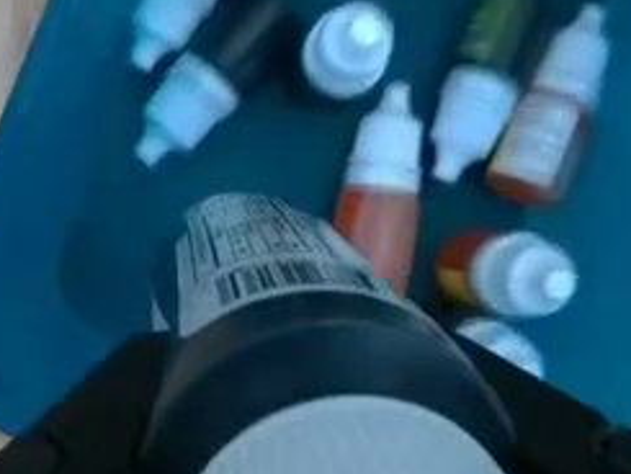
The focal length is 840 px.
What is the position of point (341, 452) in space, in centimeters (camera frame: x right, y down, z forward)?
(0.2, 1.5, 6.1)

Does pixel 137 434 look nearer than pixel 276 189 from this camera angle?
Yes

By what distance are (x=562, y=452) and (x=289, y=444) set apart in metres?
0.03

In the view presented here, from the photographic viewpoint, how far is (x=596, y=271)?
0.737 feet

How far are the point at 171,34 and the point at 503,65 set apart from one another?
82mm

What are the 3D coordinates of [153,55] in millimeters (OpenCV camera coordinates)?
(-40, -45, 200)

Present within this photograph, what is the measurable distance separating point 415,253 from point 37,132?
0.326 ft

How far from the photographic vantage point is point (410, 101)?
0.21 metres

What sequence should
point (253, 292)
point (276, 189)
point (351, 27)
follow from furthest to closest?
point (276, 189) → point (351, 27) → point (253, 292)

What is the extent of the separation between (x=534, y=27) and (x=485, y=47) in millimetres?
16

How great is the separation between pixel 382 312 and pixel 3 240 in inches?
5.73

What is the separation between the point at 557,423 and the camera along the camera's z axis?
78 millimetres

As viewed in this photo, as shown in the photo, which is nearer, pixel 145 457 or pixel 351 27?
pixel 145 457

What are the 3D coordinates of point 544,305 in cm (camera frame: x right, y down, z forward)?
(4.9, 1.5, 18.9)

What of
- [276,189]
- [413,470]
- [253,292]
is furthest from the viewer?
[276,189]

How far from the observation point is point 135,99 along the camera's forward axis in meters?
0.20

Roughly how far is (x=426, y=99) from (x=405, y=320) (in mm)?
143

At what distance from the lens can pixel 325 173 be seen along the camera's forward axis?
213mm

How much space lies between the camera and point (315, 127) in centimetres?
21.2

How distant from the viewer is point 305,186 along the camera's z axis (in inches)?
8.35

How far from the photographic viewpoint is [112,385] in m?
0.08

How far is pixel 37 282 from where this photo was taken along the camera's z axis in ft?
0.66

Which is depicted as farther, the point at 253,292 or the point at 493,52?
the point at 493,52
